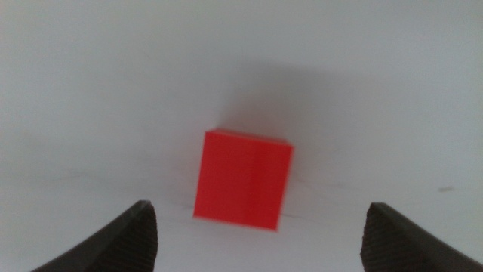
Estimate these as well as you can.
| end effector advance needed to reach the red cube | 2.4 inches |
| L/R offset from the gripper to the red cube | Left by 0.2 inches |
